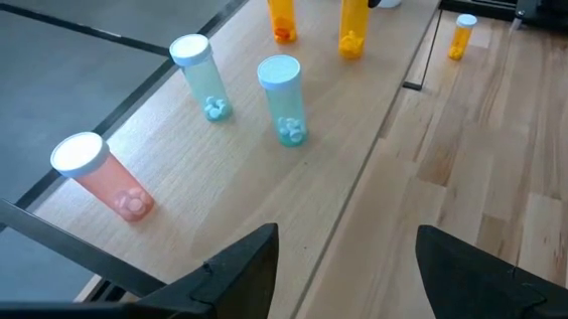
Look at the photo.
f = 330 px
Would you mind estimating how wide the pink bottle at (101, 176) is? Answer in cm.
around 2.4 centimeters
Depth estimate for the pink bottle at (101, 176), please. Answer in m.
around 0.175 meters
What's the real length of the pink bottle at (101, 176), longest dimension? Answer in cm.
around 6.4 centimeters
